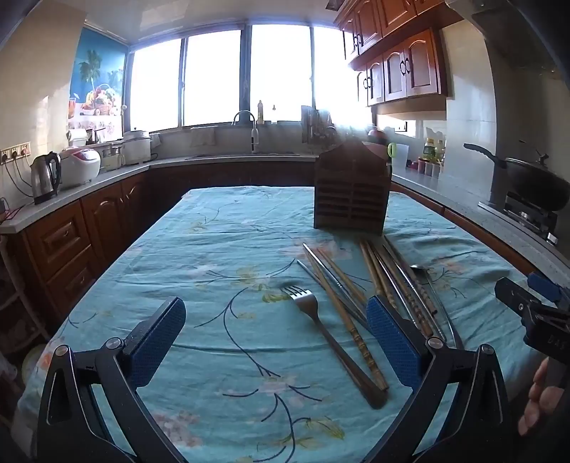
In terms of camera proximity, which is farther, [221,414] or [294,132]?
[294,132]

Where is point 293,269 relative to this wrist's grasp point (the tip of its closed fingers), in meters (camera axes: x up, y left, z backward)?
(-0.013, -0.025, -0.166)

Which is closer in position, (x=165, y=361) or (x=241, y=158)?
(x=165, y=361)

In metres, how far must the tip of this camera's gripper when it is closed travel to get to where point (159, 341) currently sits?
0.074

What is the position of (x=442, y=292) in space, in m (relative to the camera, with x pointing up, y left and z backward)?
(-0.081, -0.230, -0.227)

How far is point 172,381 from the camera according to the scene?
135 millimetres

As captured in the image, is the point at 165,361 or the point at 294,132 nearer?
the point at 165,361

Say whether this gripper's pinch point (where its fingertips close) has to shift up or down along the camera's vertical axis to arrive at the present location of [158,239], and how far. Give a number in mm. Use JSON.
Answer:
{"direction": "up", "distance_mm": 25}

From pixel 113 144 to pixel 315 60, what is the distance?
2.037 m

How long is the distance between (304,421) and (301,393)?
0.025 m

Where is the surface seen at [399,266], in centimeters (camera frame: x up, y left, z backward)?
(-4.9, -18.8, -29.2)

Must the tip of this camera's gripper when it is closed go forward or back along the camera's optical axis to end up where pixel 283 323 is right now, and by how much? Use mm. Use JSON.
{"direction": "forward", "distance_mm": 75}

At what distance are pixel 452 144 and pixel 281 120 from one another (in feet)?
4.761

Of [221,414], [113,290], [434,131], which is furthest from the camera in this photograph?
[434,131]

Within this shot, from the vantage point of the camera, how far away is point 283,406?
124 mm

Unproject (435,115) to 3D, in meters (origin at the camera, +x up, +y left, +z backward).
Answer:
(0.794, -1.084, -1.015)

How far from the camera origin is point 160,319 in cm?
8.1

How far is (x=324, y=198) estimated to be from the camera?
1.328 ft

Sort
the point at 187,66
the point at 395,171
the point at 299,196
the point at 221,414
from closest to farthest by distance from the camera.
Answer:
1. the point at 221,414
2. the point at 299,196
3. the point at 395,171
4. the point at 187,66

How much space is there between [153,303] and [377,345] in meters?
0.243

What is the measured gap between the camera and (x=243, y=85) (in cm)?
174.8

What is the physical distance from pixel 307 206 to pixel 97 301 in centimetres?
49.5

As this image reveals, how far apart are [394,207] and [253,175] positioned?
3.336 ft

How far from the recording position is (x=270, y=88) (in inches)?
70.03

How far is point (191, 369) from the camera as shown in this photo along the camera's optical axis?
0.490 feet

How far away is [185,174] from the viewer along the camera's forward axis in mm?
1380

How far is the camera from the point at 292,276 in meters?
0.279
